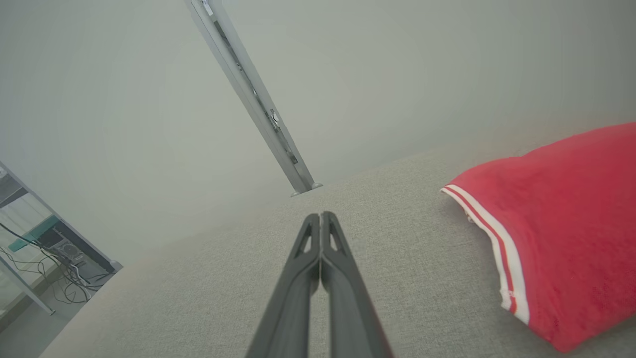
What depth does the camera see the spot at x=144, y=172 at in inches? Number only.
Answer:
33.1
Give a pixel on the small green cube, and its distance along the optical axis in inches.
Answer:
small green cube not visible
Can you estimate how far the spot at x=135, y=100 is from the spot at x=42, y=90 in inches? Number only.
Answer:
12.1
